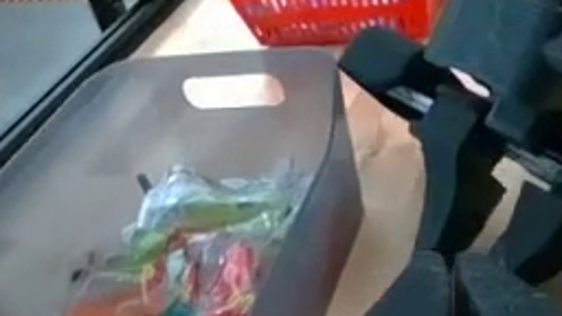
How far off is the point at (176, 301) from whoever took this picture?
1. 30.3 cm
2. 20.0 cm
1
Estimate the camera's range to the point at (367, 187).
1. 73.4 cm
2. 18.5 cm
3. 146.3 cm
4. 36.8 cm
4
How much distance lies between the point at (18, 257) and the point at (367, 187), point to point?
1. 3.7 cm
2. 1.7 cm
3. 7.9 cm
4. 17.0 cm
4
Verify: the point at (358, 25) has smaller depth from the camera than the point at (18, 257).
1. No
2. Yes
1
